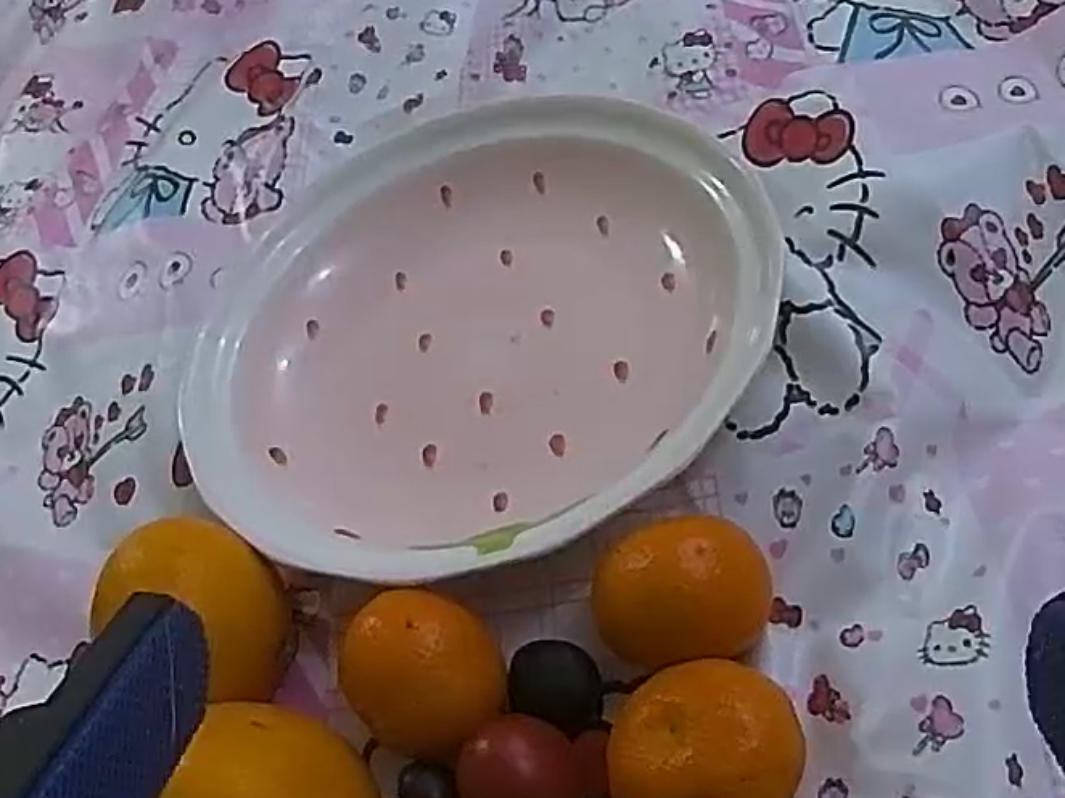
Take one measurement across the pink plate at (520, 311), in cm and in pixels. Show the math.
Actual span ≈ 19.7 cm
Edges: (211, 505), (749, 170)
Span in pixels = √((749 - 211)² + (505 - 170)²) = 634 px
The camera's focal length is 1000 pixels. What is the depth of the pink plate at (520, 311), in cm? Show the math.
Depth = focal length × actual span / span in pixels = 1000 × 19.7 / 634 = 31.1 cm
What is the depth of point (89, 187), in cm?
41.5
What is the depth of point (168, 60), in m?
0.48
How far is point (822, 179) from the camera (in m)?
0.32
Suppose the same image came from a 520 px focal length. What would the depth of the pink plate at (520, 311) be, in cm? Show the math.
Depth = focal length × actual span / span in pixels = 520 × 19.7 / 634 = 16.2 cm
